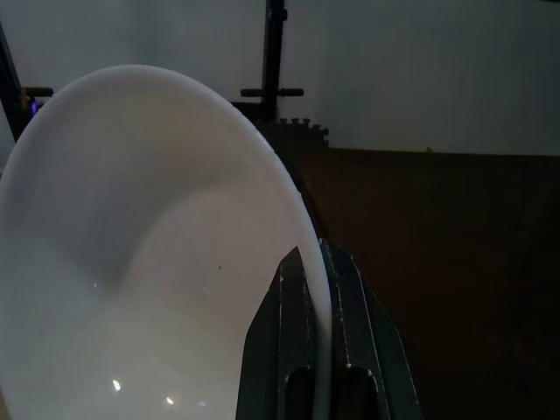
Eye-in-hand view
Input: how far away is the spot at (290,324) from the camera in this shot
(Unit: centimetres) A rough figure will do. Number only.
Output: 7
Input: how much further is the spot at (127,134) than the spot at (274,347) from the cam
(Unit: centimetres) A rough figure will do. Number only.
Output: 5
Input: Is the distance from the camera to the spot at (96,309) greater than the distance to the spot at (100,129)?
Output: yes
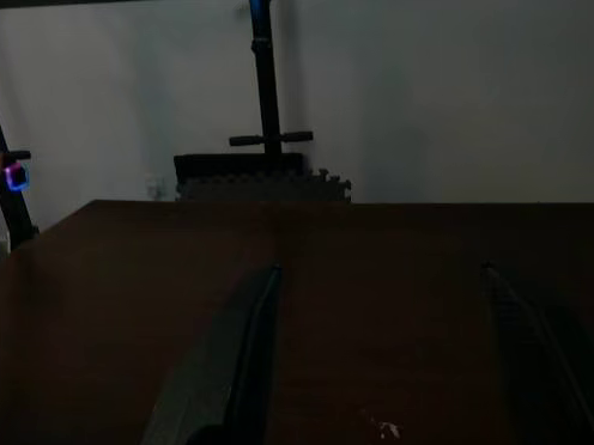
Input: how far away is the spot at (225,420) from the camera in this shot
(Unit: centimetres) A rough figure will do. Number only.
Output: 7
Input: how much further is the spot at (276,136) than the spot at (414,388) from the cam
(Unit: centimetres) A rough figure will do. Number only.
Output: 102
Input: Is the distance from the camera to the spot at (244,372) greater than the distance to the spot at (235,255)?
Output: no
